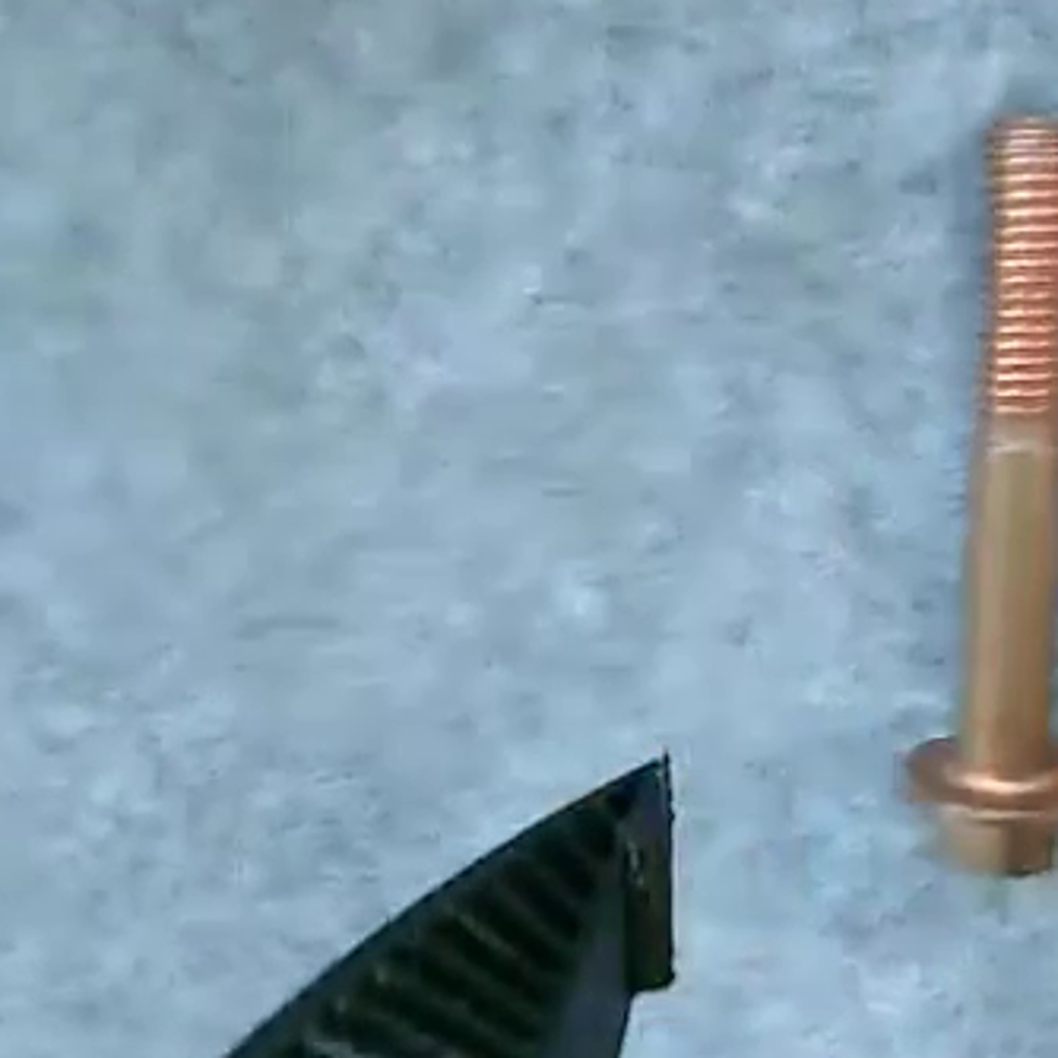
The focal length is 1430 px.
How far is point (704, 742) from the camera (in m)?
0.16
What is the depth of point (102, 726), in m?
0.17
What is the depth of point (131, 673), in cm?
16.8
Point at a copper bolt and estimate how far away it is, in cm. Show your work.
Position in the image: (1012, 457)
Endpoints: (1002, 121), (1002, 872)
Span in the image = 872 - 121 = 751 px
Actual span ≈ 7.5 cm
Depth = focal length · actual span / span in the image = 1430 · 7.5 / 751 = 14.3 cm
